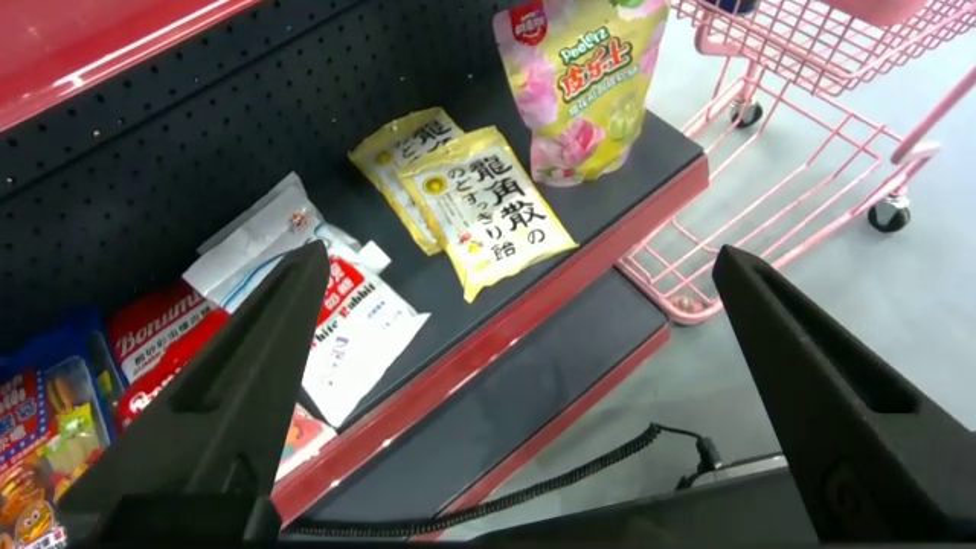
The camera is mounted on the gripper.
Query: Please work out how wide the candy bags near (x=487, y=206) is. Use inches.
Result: around 4.9 in
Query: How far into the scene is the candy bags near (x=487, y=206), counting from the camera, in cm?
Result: around 53.7 cm
